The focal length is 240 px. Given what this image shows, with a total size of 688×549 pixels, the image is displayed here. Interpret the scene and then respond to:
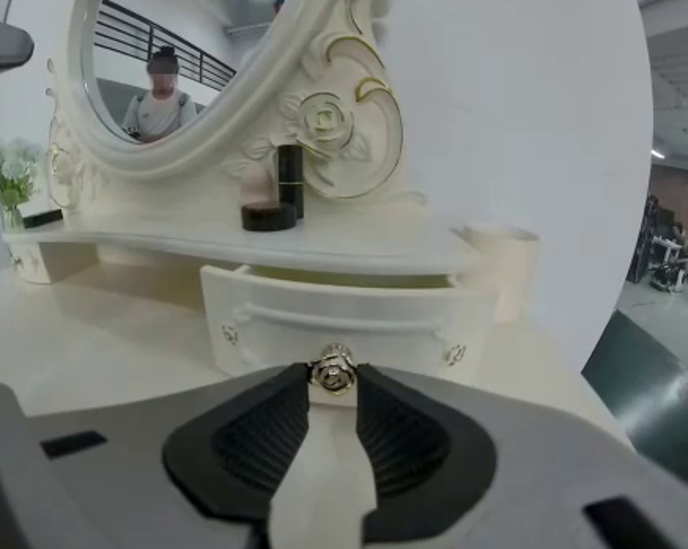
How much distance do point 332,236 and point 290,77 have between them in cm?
19.1

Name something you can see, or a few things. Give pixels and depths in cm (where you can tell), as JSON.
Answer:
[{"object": "dark bottle", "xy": [288, 178], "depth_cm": 21.8}, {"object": "cream cup", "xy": [504, 268], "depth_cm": 20.3}, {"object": "small drawer", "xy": [298, 307]}, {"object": "low black jar", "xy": [268, 217], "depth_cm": 19.2}]

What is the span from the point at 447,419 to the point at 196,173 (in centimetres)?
34.4

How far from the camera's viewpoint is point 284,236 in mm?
182

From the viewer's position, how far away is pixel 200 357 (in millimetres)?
178

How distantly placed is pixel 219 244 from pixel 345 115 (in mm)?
177

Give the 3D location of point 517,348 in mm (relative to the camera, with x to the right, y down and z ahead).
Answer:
(160, 71, 192)

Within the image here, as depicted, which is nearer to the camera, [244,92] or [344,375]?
[344,375]

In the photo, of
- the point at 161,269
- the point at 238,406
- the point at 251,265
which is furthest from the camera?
the point at 161,269

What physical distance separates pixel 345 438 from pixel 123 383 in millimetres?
177

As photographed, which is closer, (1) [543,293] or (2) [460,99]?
(2) [460,99]

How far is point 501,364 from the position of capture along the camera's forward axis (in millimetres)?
178

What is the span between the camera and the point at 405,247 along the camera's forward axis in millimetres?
168

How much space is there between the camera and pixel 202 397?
0.07m

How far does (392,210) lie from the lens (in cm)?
26.8

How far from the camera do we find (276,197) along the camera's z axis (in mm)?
231

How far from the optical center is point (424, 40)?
0.645 feet

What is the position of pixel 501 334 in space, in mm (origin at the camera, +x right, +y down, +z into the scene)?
(153, 60, 209)
